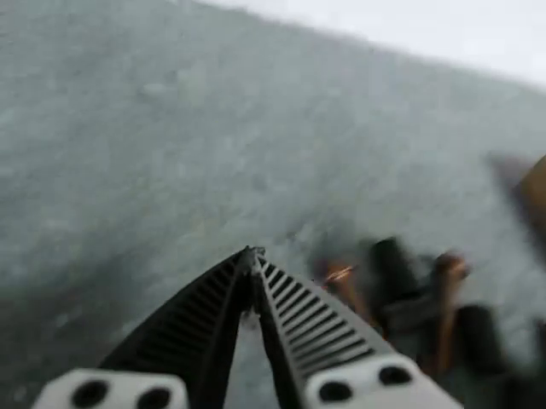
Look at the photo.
Q1. does the spot at (427, 295) exceed 100 mm in distance from the camera
Write 1 for yes and 0 for no.
A1. 1

Q2. Camera-to-spot at (21, 273) range? In millimeters, please. Digits only.
A2. 186

Q3. Can you measure the spot at (289, 68) to the spot at (158, 341)? In millimeters, please. Digits only.
A3. 301

Q4. Which is farther away in this picture, the spot at (143, 122) or the spot at (289, 68)?
A4. spot at (289, 68)

Q5. Which is farther from the spot the photo was taken from, the spot at (158, 341) or the spot at (43, 316)?
A5. spot at (43, 316)

